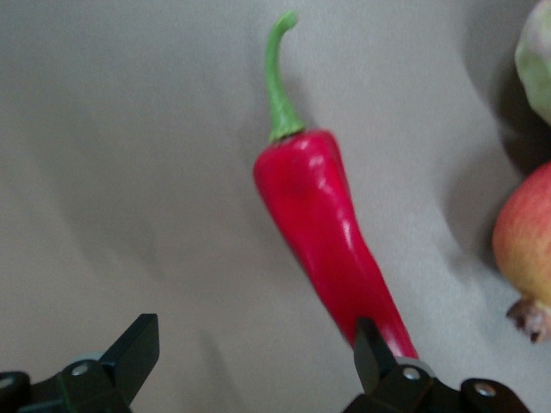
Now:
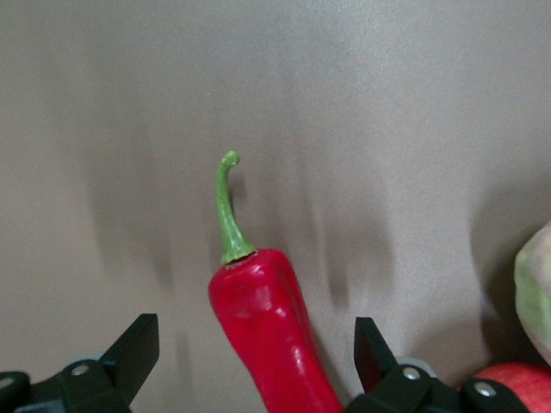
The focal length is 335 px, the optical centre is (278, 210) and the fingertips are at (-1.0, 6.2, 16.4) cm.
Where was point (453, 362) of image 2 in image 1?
[487, 198]
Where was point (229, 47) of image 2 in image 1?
out of view
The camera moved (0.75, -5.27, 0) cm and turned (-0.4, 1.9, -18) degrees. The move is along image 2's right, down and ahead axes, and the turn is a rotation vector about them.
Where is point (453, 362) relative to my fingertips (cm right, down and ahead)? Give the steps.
In image 1: (487, 198)
Lens distortion: small
With the camera's turn undone = (487, 198) rotated by (0.4, -1.9, 18) degrees = (466, 258)
Disparity in y = 258 − 362 = -104 px
Pixels from centre = 258 − 210 = 48 px
Depth = (focal length × move down − pixels from centre × move ahead) ÷ disparity = (335 × (-5.27) − 48 × 0) ÷ (-104) = (-1765.45 − 0) ÷ (-104) = -1765.45 ÷ (-104) = 17.0 cm
Right of the camera = (x − centre x) × depth ÷ focal length = (453 − 278) × 17.0 ÷ 335 = 8.9 cm
Down from the camera = (y − centre y) × depth ÷ focal length = (362 − 210) × 17.0 ÷ 335 = 7.7 cm
From the fingertips = (right, down, depth) − fingertips = (8.9, 7.7, 17.0) − (-1.0, 6.2, 16.4) = (9.9, 1.5, 0.6) cm
Between the fingers? no
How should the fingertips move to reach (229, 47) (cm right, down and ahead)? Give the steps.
In image 1: out of view, so can't triangulate
Depth by eye ≈ 16.6 cm
Right of the camera = (x − centre x) × depth ÷ focal length = (229 − 278) × 16.6 ÷ 335 = -2.4 cm
Down from the camera = (y − centre y) × depth ÷ focal length = (47 − 210) × 16.6 ÷ 335 = -8.1 cm
From the fingertips = (right, down, depth) − fingertips = (-2.4, -8.1, 16.6) − (-1.0, 6.2, 16.4) = (-1.4, -14.3, 0.2) cm
Between the fingers? no
